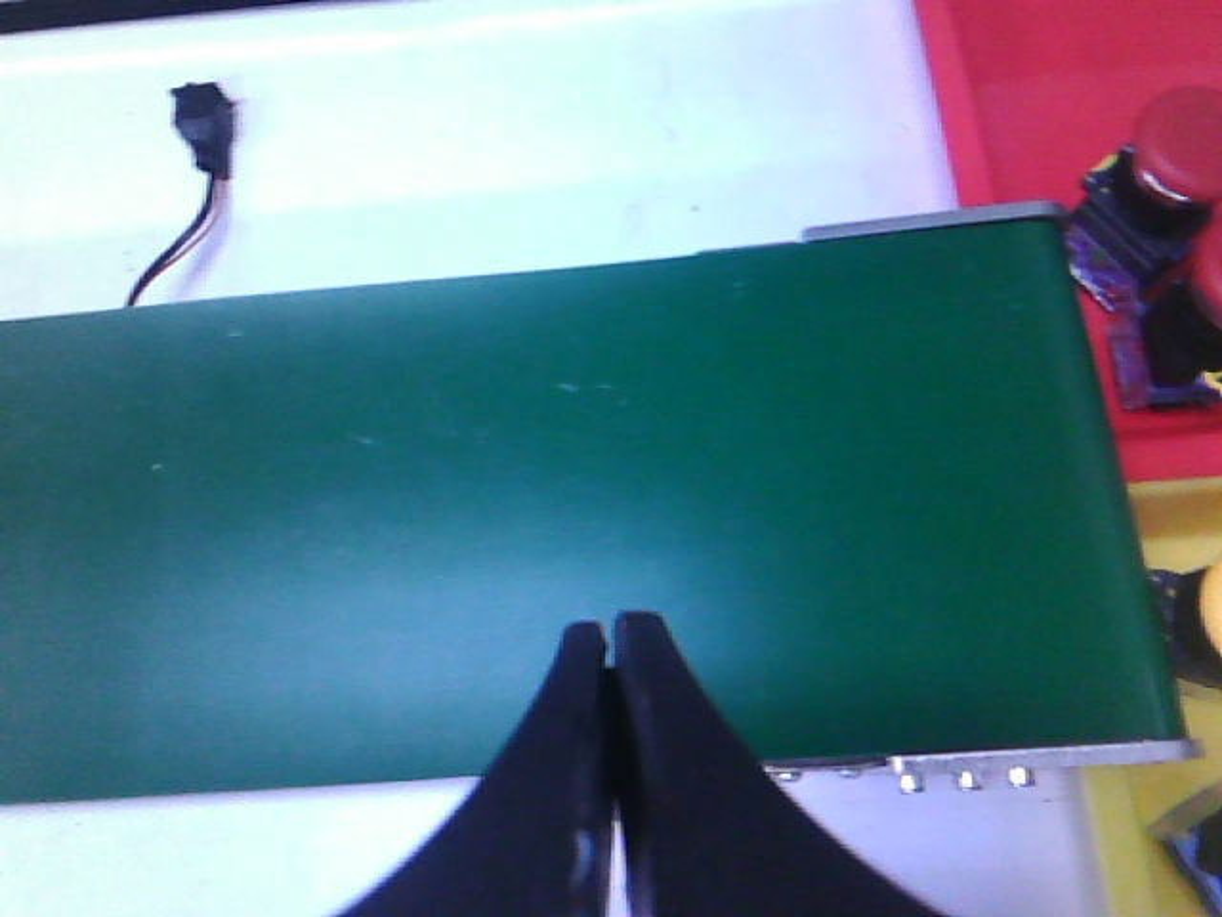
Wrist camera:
**Question:** Please tell me how long the black connector at (201, 106) is. Report lengths in cm.
**Answer:** From one end to the other, the black connector at (201, 106) is roughly 3.6 cm.

**Question:** What's the 3D distance the red cap at (1177, 138) to the bright red tray at (1045, 81)? Report lengths in cm.
**Answer:** The segment joining the red cap at (1177, 138) and the bright red tray at (1045, 81) has a length of 11.0 cm.

**Question:** hey which is further back, the red cap at (1177, 138) or the bright red tray
**Answer:** Between the red cap at (1177, 138) and the bright red tray, the greater distance from the camera belongs to the bright red tray.

